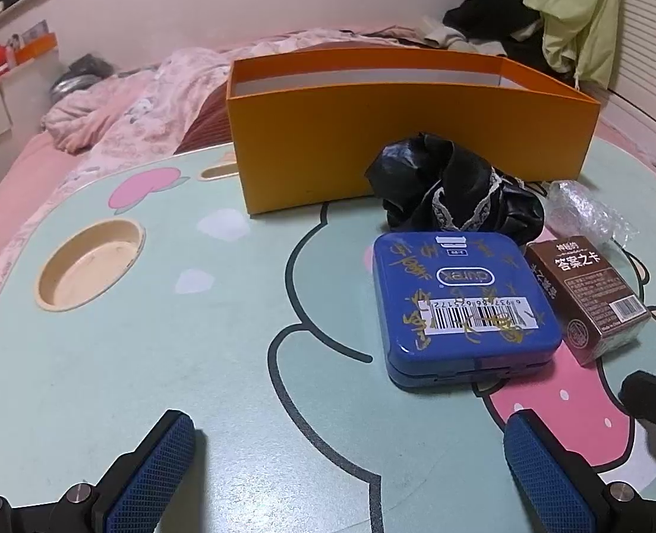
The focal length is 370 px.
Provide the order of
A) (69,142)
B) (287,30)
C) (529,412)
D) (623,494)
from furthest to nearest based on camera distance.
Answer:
(287,30)
(69,142)
(529,412)
(623,494)

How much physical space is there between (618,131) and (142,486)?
4.091ft

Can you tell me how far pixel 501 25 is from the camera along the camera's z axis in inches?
37.37

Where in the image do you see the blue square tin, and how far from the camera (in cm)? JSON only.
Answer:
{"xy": [460, 303], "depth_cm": 11.9}

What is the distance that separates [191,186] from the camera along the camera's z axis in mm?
232

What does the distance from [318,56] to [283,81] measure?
1.31 inches

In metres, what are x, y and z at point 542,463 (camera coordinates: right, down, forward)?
(0.056, 0.051, 0.073)

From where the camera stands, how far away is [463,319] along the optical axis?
0.377 ft

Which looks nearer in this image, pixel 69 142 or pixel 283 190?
pixel 283 190

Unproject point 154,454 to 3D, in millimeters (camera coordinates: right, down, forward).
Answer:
(-47, 48, 79)

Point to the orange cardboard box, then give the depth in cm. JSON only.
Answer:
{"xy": [331, 137], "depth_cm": 17.3}

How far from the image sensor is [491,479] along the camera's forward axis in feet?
0.303

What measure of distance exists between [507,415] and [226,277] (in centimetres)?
13.1

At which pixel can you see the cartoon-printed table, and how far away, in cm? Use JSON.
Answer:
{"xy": [53, 379], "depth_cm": 12.7}

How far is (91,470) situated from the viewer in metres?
0.098

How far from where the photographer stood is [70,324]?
0.494ft

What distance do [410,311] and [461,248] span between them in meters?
0.040

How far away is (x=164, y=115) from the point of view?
0.590 m

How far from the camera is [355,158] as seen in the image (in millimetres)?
184

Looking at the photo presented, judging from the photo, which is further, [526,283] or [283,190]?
[283,190]

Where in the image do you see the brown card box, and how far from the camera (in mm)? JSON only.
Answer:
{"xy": [589, 293], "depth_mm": 123}
